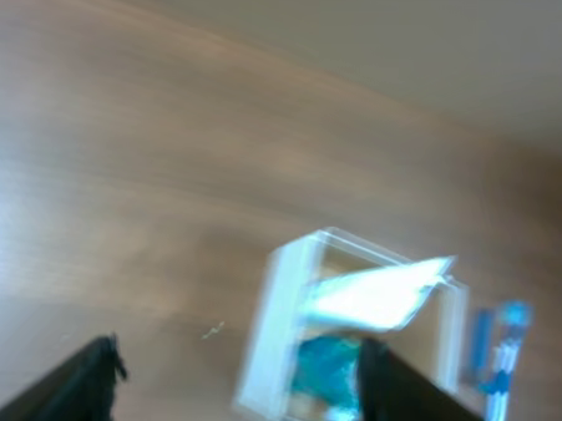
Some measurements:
For this image, determine the depth of the surface at 133,125. No need to be exact. Don't use digits.
forty-seven centimetres
For this image, determine the depth of the surface at 15,348. No need to be exact. Don't use digits.
thirty-six centimetres
For this image, determine the depth of the surface at 278,245. No need to be exact. Don't use digits.
fifty centimetres
For this image, determine the depth of the surface at 84,167. No need to be exact. Don't use digits.
forty-three centimetres
